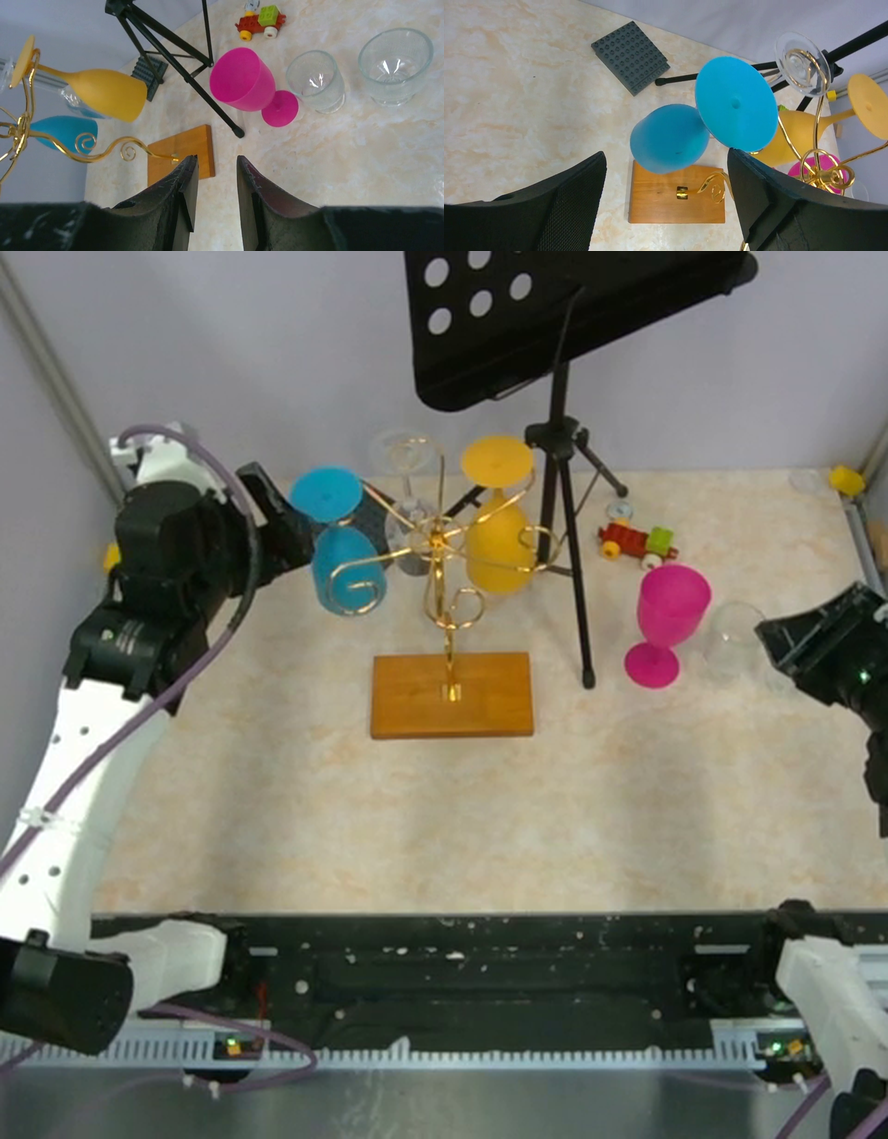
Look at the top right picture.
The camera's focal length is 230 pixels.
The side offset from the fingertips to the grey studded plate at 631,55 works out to 9 cm left.
